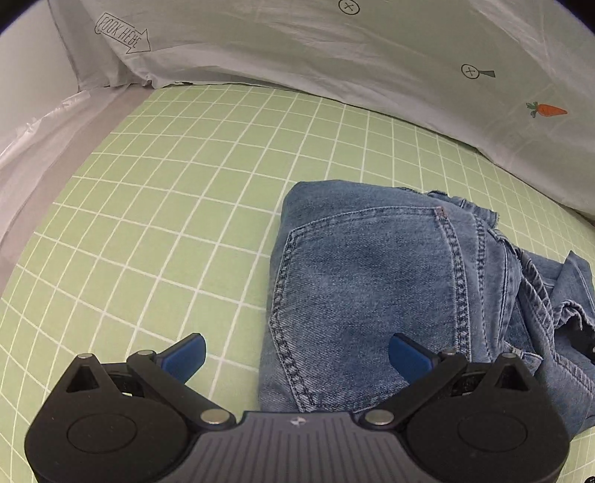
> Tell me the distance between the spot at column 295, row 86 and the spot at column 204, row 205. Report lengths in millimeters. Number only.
282
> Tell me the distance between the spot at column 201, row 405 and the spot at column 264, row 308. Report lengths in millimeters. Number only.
154
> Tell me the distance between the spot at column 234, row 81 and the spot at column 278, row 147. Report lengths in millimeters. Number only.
213
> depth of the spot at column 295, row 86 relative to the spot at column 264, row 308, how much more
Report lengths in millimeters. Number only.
168
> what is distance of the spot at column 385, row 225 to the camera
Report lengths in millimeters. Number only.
181
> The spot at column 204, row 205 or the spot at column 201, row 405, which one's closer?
spot at column 201, row 405
